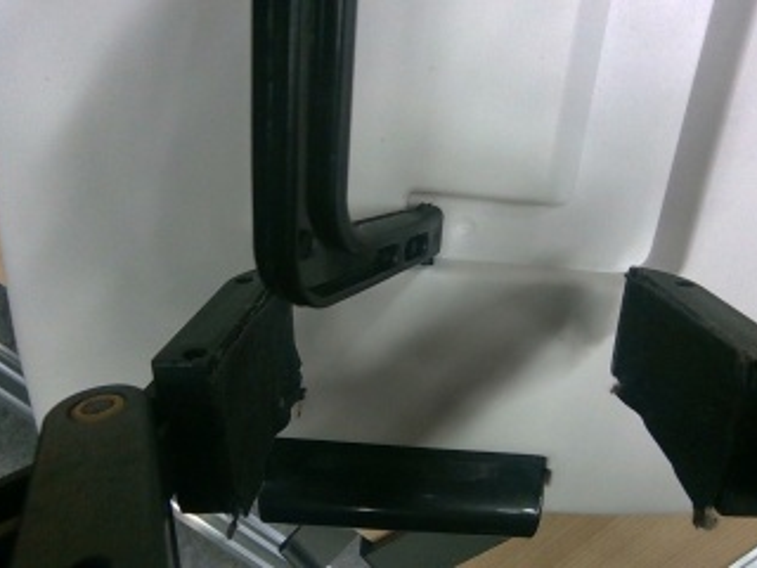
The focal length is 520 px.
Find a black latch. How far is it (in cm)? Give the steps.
Pixel: (400, 486)
Opposite edges: (400, 529), (406, 449)
Apparent size = sqrt((406 - 400)^2 + (529 - 449)^2) = 80 px
Physical size: about 2.0 cm
Depth = focal length * physical size / apparent size = 520 * 2.0 / 80 = 13.0 cm
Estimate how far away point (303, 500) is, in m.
0.12
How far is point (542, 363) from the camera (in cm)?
12.0
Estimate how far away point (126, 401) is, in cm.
6.6
